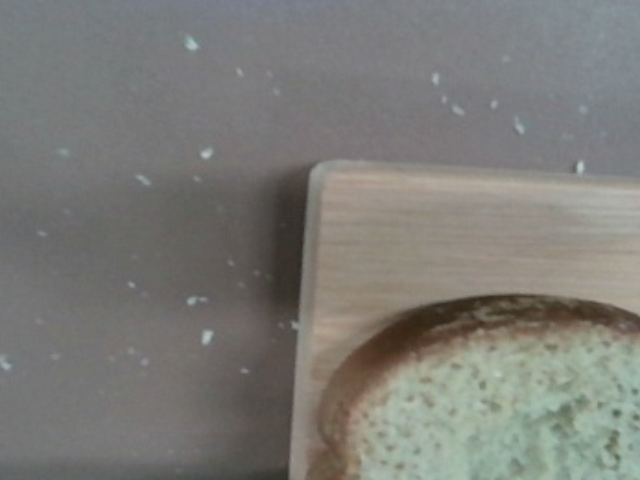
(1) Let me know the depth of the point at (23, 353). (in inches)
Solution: 6.7 inches.
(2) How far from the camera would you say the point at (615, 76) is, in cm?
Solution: Roughly 17.9 centimetres.
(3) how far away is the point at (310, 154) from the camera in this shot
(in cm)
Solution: I'd estimate 17.1 centimetres.
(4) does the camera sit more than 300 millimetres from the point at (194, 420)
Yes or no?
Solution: no
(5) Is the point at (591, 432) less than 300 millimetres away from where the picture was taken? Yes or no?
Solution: yes
